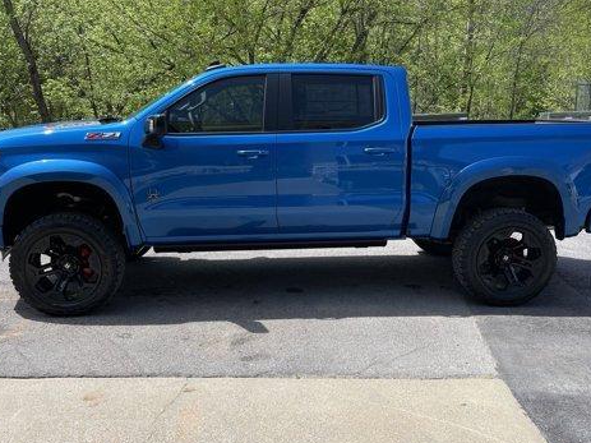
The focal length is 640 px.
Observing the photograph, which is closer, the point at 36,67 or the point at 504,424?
the point at 504,424

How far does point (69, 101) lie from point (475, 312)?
13681 millimetres

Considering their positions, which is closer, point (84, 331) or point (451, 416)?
point (451, 416)

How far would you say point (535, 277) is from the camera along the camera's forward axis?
5.14m

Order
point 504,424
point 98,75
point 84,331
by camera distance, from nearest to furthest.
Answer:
point 504,424, point 84,331, point 98,75

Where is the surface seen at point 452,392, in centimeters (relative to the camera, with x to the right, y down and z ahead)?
(90, 98, 365)

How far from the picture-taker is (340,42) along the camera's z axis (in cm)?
1424

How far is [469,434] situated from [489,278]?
7.25 feet

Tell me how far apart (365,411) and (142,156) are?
2.68m

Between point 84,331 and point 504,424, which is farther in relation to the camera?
point 84,331

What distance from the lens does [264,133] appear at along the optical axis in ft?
16.6

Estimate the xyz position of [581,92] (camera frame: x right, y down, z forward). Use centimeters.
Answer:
(1237, -557, 2756)

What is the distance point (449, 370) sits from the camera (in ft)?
13.0

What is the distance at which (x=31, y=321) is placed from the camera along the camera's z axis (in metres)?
5.03

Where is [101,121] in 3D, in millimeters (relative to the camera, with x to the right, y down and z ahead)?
(-1616, -829, 5394)

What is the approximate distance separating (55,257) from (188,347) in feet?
4.89

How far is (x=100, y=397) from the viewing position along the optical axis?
3.68 metres

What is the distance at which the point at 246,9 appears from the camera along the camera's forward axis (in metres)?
12.8

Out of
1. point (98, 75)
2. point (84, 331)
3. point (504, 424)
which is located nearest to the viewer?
point (504, 424)

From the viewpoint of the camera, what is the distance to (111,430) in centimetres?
330

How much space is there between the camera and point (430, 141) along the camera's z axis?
16.4ft

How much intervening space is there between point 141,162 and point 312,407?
246 cm

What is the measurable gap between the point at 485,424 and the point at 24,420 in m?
2.43
